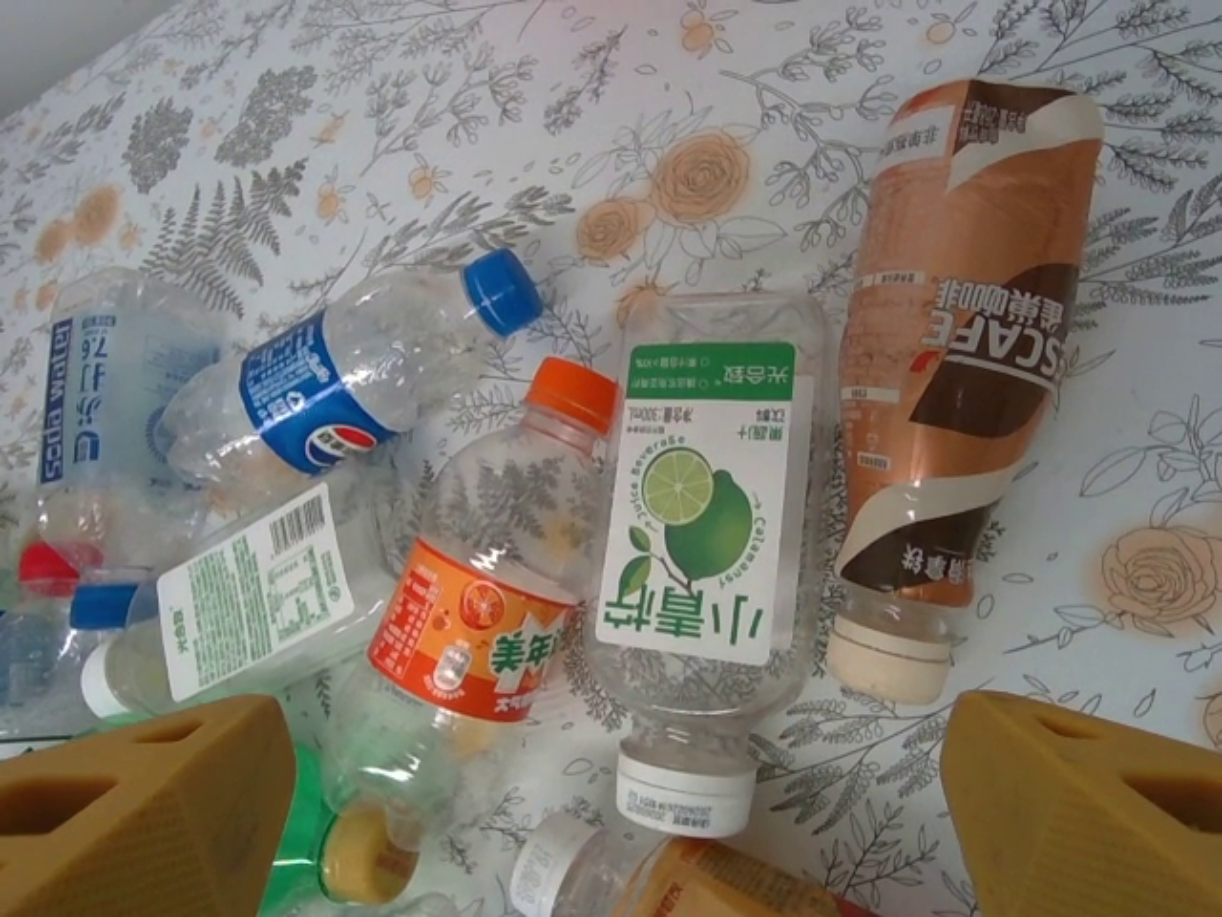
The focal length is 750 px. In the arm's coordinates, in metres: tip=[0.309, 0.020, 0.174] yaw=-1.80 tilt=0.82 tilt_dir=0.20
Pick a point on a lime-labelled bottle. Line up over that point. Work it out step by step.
Lime-labelled bottle: pixel (705, 554)
Spot straight below the gripper: (828, 689)
Gap right in the image ≈ -0.025 m
Gap up in the image ≈ 0.038 m
Image right, in the arm's axes = (cos(yaw), sin(yaw)) = (cos(-1.80), sin(-1.80)) = (-0.227, -0.974)
Image up, in the arm's axes = (-sin(yaw), cos(yaw)) = (0.974, -0.227)
Move = gap right * image right + gap up * image up = -0.025 * (-0.227, -0.974) + 0.038 * (0.974, -0.227) = (0.043, 0.016) m
Target = tip + move = (0.309, 0.020) + (0.043, 0.016) = (0.352, 0.036) m
Distance to move = sqrt(0.043^2 + 0.016^2) = 0.046 m
Lined up already (within 0.02 m)? 0.046 >= 0.02, so no
